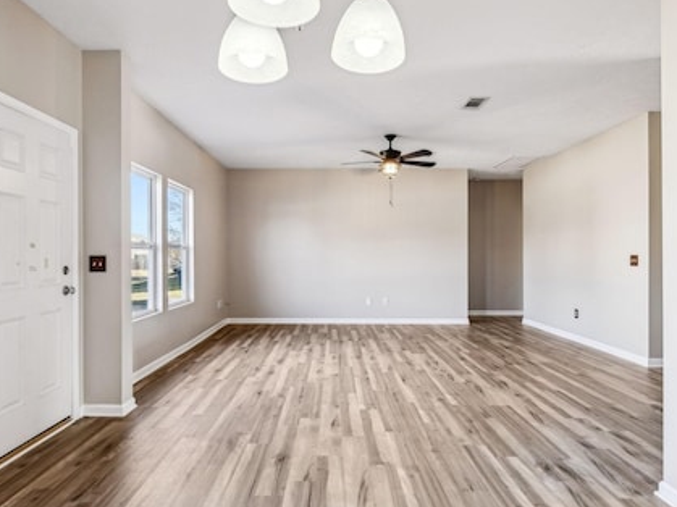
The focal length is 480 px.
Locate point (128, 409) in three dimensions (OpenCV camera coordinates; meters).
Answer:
(-1.63, 1.21, 3.64)

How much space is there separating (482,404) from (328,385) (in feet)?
4.51

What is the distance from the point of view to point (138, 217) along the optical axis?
506 cm

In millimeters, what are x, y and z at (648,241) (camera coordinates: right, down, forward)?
(3408, -130, 5371)

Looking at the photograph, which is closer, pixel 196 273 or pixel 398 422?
pixel 398 422

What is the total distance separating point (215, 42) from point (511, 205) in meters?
7.93

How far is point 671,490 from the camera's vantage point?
2.34 metres

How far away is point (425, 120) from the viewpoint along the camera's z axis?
222 inches

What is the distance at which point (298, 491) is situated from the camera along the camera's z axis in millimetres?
2400

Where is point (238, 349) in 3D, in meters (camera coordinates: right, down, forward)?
(-1.31, 1.25, 6.17)

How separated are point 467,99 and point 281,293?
4.95 m

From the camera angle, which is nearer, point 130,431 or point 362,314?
point 130,431

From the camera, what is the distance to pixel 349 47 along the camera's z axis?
64.1 inches

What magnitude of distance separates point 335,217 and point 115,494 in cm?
665

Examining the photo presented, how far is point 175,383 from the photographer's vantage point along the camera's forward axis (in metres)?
4.50

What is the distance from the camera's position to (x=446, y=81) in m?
4.40

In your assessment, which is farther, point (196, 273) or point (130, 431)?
point (196, 273)

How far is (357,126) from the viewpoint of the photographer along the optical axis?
5.90 m

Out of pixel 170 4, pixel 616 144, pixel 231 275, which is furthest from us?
pixel 231 275

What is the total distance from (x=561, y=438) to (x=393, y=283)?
5.55m

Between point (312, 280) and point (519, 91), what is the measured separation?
498 cm

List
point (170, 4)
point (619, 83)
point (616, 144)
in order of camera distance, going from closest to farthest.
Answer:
point (170, 4) < point (619, 83) < point (616, 144)

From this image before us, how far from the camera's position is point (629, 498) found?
7.82ft
